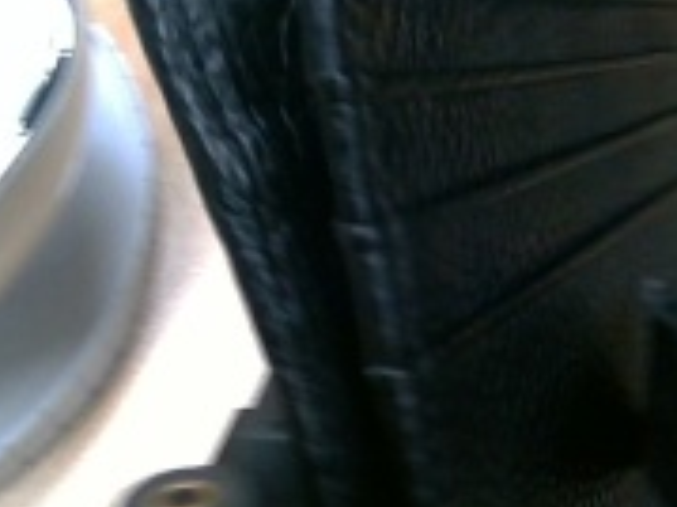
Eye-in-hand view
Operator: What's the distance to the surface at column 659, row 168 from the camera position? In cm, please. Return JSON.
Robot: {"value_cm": 12.8}
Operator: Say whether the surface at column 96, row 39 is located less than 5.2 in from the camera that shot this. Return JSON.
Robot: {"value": false}
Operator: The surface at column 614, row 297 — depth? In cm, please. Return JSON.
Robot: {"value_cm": 10.2}
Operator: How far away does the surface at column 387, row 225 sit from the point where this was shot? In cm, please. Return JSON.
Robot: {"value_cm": 7.0}
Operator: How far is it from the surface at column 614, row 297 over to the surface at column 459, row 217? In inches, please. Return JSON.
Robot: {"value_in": 1.4}
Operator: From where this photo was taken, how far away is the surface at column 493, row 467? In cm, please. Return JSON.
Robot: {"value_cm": 7.7}
